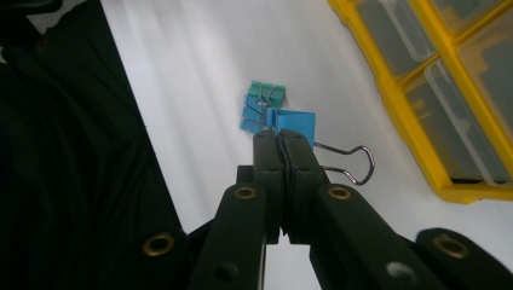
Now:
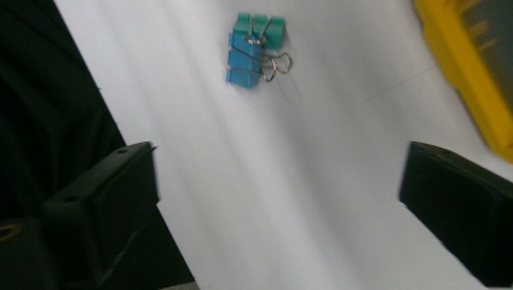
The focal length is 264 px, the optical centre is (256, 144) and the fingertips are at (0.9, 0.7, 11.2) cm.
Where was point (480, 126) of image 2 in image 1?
[424, 172]
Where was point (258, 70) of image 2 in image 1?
[264, 122]
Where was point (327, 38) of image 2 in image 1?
[315, 102]
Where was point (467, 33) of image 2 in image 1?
[410, 107]
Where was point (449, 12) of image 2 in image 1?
[398, 92]
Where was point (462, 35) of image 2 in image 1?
[407, 108]
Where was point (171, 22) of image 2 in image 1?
[203, 84]
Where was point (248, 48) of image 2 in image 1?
[258, 107]
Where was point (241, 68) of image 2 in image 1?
[251, 120]
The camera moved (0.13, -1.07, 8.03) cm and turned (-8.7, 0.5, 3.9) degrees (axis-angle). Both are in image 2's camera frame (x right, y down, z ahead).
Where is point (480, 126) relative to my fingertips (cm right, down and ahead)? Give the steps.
Same point in image 1: (424, 172)
Lens distortion: small
Corrected for the turn = (424, 172) rotated by (8.7, -0.5, -3.9) degrees = (421, 120)
Disparity in x = 421 - 480 = -59 px
Pixels from centre = 421 - 256 = 165 px
Depth = (focal length * move right - pixels from centre * move ahead) / disparity = (264 * 0.13 - 165 * 8.03) / (-59) = (34.32 - 1324.95) / (-59) = -1290.63 / (-59) = 21.9 cm
Right of the camera ≈ 18.9 cm
Down from the camera ≈ -1.6 cm
Offset = (right, down, depth) - fingertips = (18.9, -1.6, 21.9) - (0.9, 0.7, 11.2) = (18.0, -2.3, 10.7) cm
If I closed now, would that point be between the fingertips? no
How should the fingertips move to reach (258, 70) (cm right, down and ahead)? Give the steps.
Same point in image 1: (264, 122)
Lens distortion: small
Corrected for the turn = (264, 122) rotated by (8.7, -0.5, -3.9) degrees = (259, 80)
Disparity in y = 80 - 70 = 10 px
Pixels from centre = 80 - 144 = -64 px
Depth = (focal length * move down - pixels from centre * move ahead) / disparity = (264 * (-1.07) - (-64) * 8.03) / 10 = (-282.48 - (-513.92)) / 10 = 231.44 / 10 = 23.1 cm
Right of the camera = (x - centre x) * depth / focal length = (258 - 256) * 23.1 / 264 = 0.2 cm
Down from the camera = (y - centre y) * depth / focal length = (70 - 144) * 23.1 / 264 = -6.5 cm
Offset = (right, down, depth) - fingertips = (0.2, -6.5, 23.1) - (0.9, 0.7, 11.2) = (-0.7, -7.2, 11.9) cm
If I closed now, would that point be between the fingertips? no
